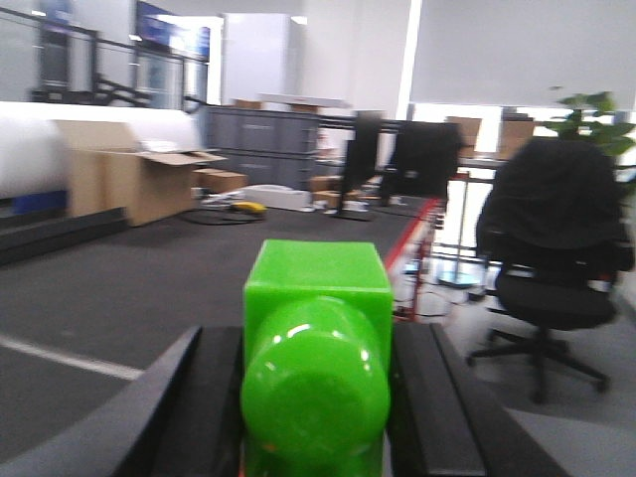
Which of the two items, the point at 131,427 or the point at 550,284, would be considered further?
the point at 550,284

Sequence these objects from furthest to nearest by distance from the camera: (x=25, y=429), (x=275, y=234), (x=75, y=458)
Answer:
(x=275, y=234)
(x=25, y=429)
(x=75, y=458)

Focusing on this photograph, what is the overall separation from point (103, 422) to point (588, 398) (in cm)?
243.2

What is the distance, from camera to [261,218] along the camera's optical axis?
1.896 m

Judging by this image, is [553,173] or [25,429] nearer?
[25,429]

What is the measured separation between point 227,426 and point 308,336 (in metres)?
0.020

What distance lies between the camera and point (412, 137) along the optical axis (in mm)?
2434

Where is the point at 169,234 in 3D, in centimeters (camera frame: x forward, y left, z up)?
(160.7, 41.5, -5.4)

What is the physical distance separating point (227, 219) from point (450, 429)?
5.842 feet

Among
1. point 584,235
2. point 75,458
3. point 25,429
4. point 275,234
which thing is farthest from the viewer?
point 584,235

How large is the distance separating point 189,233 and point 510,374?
1521 mm

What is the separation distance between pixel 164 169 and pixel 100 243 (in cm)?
38.4

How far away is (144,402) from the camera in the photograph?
0.088m

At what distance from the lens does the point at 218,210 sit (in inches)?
77.70

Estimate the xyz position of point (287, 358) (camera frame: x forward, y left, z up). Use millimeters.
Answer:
(90, 3, -24)

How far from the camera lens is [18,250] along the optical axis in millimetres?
1282

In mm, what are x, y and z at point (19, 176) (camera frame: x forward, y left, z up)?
(1469, 785, 109)

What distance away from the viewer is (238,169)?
2489 mm

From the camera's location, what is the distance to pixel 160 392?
0.091 m

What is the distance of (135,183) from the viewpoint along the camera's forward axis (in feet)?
5.337

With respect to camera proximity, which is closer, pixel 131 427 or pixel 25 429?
pixel 131 427

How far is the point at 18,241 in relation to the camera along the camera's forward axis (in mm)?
1278
